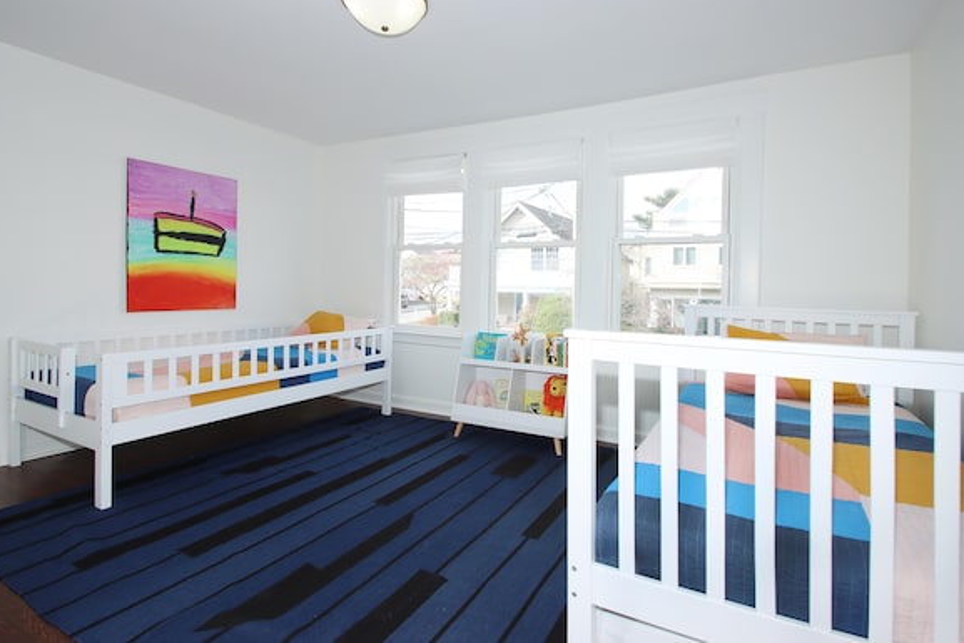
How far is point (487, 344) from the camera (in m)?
3.448
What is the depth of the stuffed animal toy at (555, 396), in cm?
309.8
